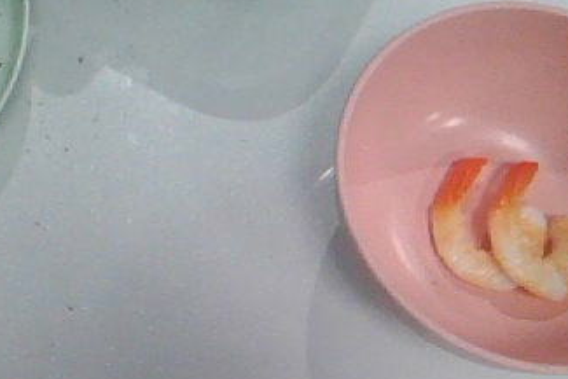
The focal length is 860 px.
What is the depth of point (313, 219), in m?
0.348
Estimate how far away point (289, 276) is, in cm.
34.0
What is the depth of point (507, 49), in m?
0.328
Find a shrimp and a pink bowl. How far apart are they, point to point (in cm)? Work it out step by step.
Shrimp: at (469, 261), depth ≈ 33.0 cm
Pink bowl: at (507, 82), depth ≈ 33.8 cm
Difference in the image plane ≈ 7.2 cm
Depth difference = 33.8 − 33.0 = 0.8 cm
Straight-line distance = √(difference in the image plane² + depth difference²) = √(7.2² + 0.8²) = 7.2 cm
